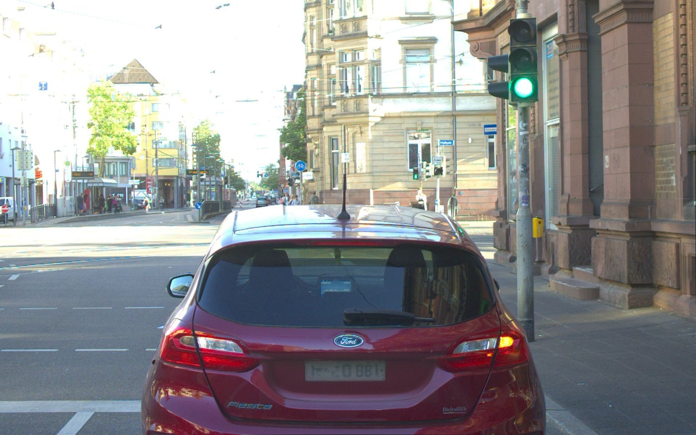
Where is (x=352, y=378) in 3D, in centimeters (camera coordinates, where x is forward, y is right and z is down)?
(469, 3, 62)

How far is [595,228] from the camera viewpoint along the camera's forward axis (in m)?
17.0

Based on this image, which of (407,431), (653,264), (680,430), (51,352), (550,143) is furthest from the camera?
(550,143)

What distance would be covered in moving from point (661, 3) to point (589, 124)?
307 cm

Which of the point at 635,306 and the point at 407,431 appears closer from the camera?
the point at 407,431

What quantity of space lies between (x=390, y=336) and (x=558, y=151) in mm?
15230

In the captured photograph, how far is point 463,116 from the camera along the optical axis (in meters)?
62.3

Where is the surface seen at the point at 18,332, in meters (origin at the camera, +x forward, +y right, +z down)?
(13.70, -3.61, 1.31)

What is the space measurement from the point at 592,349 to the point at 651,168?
3.44m

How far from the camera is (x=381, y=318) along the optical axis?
475cm

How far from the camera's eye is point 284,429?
15.2ft

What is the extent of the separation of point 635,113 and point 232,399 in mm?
10732

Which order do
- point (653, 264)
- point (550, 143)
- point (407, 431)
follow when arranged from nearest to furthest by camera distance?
point (407, 431) → point (653, 264) → point (550, 143)

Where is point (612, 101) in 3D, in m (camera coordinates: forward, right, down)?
(15.33, 3.30, -1.37)

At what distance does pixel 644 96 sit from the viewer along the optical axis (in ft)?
47.0

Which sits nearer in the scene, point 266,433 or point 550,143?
point 266,433

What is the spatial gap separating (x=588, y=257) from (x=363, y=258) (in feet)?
41.2

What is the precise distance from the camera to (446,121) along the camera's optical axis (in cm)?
6240

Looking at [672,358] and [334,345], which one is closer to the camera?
[334,345]

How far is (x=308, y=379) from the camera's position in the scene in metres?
4.71

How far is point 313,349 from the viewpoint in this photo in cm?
466

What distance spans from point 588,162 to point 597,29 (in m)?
1.82

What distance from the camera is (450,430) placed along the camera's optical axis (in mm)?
4689
